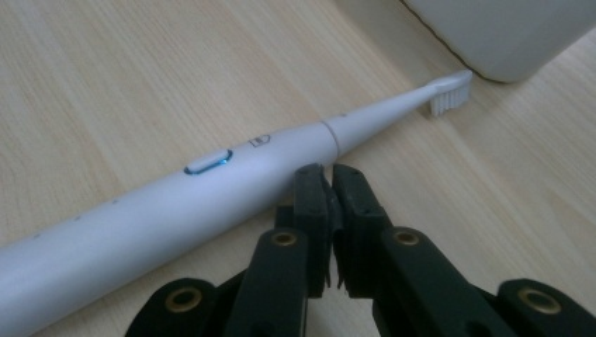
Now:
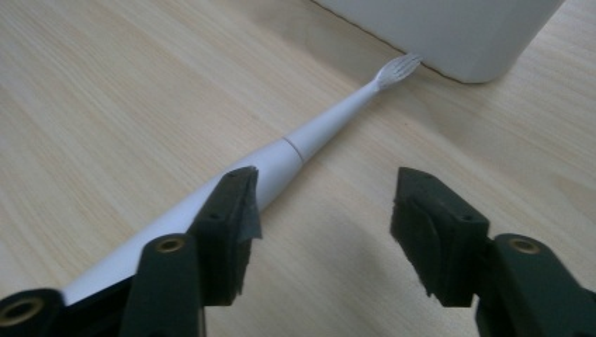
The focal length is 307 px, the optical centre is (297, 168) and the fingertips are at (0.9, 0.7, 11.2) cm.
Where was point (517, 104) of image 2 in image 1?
[529, 113]
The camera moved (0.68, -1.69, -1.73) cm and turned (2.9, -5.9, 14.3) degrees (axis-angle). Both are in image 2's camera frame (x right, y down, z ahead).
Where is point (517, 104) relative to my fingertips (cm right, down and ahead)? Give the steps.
Same point in image 1: (529, 113)
Lens distortion: small
Without the rotation = (529, 113) rotated by (-2.9, 5.9, -14.3) degrees = (558, 61)
Parallax in y = 61 − 104 = -43 px
Pixels from centre = 61 − 168 = -107 px
Depth = (focal length × move down − pixels from centre × move ahead) / parallax = (307 × (-1.69) − (-107) × (-1.73)) / (-43) = (-518.83 − 185.11) / (-43) = -703.94 / (-43) = 16.4 cm
Right of the camera = (x − centre x) × depth / focal length = (517 − 297) × 16.4 / 307 = 11.8 cm
Down from the camera = (y − centre y) × depth / focal length = (104 − 168) × 16.4 / 307 = -3.4 cm
Offset = (right, down, depth) − fingertips = (11.8, -3.4, 16.4) − (0.9, 0.7, 11.2) = (10.9, -4.1, 5.2) cm
If I closed now, would that point be between the fingertips? no
